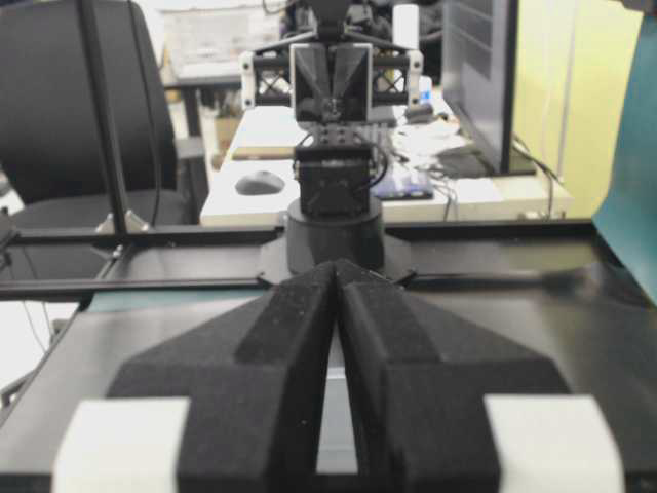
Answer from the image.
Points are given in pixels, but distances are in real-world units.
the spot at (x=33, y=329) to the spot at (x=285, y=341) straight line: 76.3 cm.
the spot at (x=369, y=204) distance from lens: 69.4 cm.
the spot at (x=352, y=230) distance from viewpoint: 67.6 cm.
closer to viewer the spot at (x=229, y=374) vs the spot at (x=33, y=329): The spot at (x=229, y=374).
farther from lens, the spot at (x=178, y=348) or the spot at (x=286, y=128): The spot at (x=286, y=128).
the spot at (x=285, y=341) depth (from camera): 9.5 cm.
